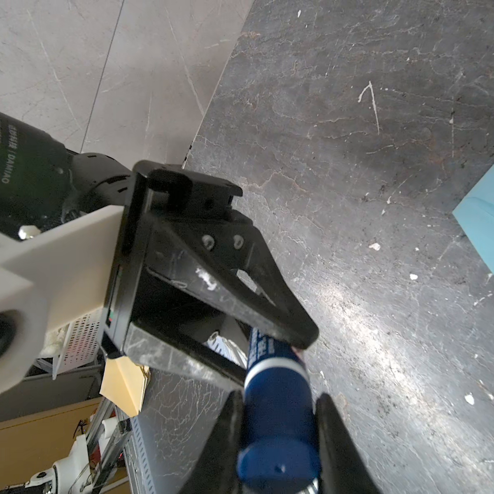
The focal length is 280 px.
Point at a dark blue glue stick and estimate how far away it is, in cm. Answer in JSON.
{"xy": [279, 453], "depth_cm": 7.5}
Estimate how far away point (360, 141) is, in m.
0.35
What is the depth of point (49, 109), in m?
0.53
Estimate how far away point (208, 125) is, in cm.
59.5
